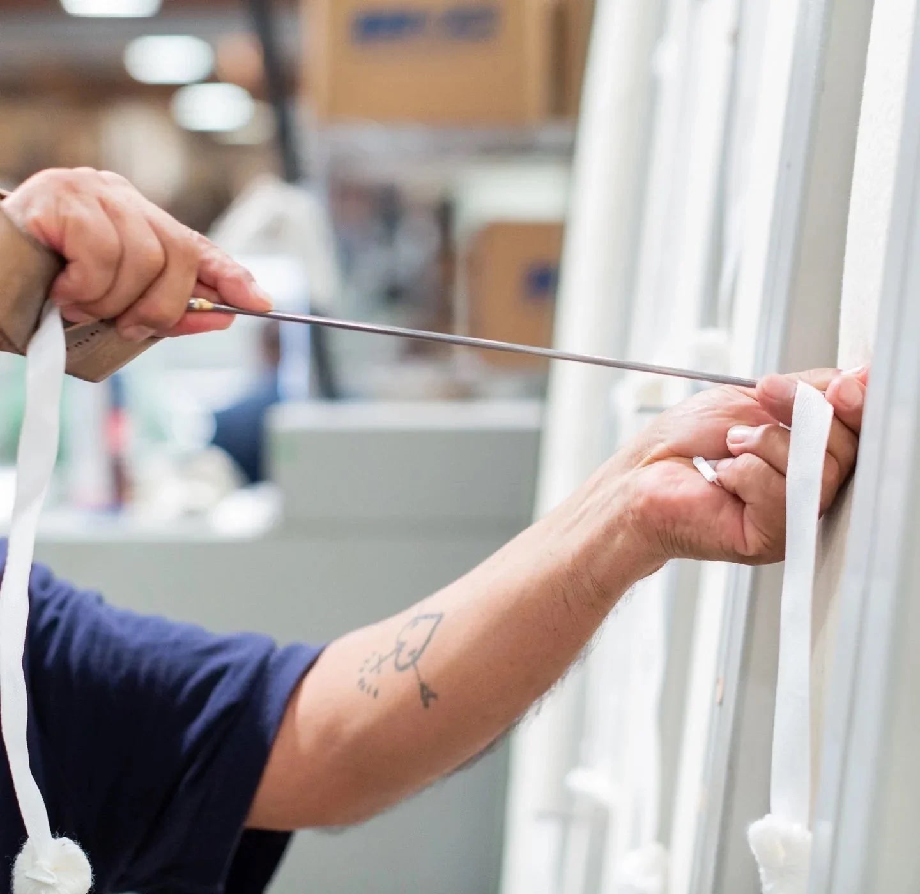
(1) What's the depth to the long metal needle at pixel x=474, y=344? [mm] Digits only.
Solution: 961
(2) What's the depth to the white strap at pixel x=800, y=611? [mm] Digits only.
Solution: 819
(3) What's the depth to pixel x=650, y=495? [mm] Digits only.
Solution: 918
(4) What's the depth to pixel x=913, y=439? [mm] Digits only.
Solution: 727
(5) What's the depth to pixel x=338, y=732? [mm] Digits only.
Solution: 1201
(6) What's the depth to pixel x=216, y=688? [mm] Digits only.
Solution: 1246
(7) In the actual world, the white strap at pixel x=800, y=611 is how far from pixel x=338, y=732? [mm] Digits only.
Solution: 483
